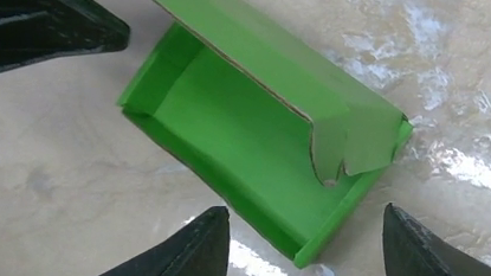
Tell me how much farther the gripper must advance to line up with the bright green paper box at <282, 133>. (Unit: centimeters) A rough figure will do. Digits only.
8
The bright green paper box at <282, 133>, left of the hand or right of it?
left
